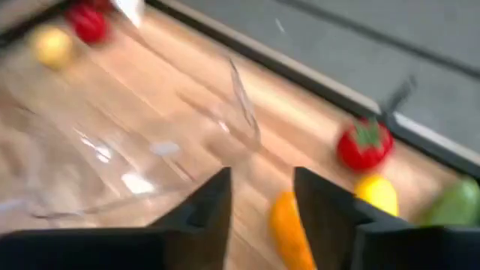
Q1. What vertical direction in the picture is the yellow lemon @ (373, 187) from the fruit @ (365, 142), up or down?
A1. down

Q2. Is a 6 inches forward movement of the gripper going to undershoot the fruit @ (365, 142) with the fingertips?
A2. yes

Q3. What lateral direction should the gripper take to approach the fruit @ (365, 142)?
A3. right

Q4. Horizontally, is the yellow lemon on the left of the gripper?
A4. no

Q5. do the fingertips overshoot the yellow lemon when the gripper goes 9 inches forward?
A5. yes

